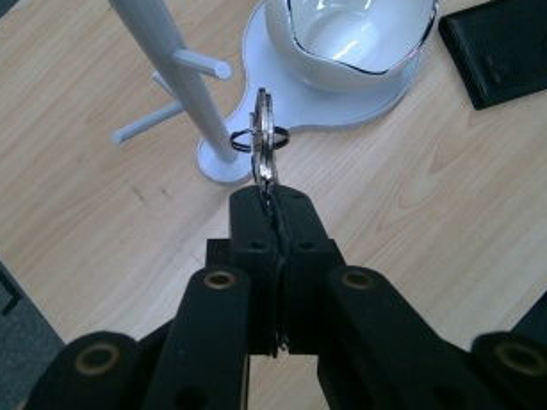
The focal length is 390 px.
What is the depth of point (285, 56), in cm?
31.0
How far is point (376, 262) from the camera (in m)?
0.336
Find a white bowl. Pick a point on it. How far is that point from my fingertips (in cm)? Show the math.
Where the fingertips would meet: at (259, 221), depth ≈ 11.4 cm
White bowl: at (348, 29), depth ≈ 36.5 cm
Ahead = object depth − fingertip depth = 36.5 − 11.4 = 25.1 cm
Right of the fingertips ≈ 10.6 cm
Down from the fingertips ≈ -16.6 cm
Straight-line distance = √(ahead² + right² + down²) = √(25.1² + 10.6² + (-16.6)²) = 31.9 cm
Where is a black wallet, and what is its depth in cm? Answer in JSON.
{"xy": [524, 40], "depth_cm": 33.9}
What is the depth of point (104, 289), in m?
0.368
